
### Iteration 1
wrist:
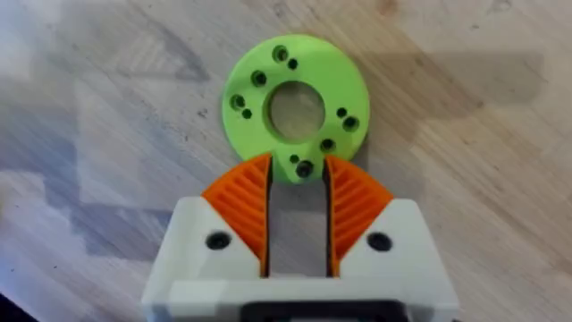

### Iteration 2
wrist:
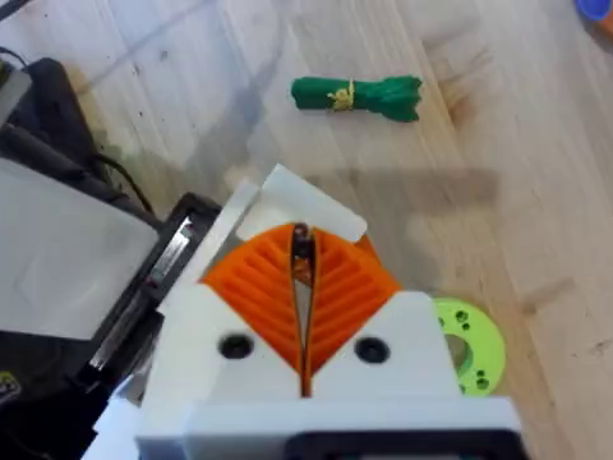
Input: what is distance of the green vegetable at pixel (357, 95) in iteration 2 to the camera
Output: 35.6 cm.
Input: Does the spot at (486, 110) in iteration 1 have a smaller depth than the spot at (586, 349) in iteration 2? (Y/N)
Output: Y.
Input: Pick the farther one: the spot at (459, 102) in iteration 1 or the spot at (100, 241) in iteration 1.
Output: The spot at (100, 241) in iteration 1.
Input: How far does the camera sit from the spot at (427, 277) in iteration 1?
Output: 11.4 cm.
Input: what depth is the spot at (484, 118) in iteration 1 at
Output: 19.6 cm.
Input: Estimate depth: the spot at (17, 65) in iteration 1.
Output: 22.3 cm.
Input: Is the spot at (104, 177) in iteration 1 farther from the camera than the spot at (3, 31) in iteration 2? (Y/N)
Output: N.
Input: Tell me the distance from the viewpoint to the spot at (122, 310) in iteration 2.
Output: 20.0 cm.
